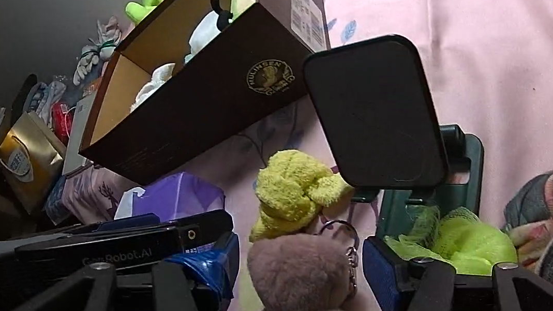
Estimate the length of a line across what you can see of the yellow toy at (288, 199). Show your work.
True size: about 5.3 cm
Endpoints: (265, 168), (307, 223)
Size in the image = sqrt((307 - 265)^2 + (223 - 168)^2) = 69 px
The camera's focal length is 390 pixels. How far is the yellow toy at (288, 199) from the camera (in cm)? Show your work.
Depth = focal length * true size / size in the image = 390 * 5.3 / 69 = 30.0 cm
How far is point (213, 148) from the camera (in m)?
0.441
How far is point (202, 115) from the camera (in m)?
0.387
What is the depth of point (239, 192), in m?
0.377
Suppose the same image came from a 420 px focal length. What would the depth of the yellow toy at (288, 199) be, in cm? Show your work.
Depth = focal length * true size / size in the image = 420 * 5.3 / 69 = 32.3 cm
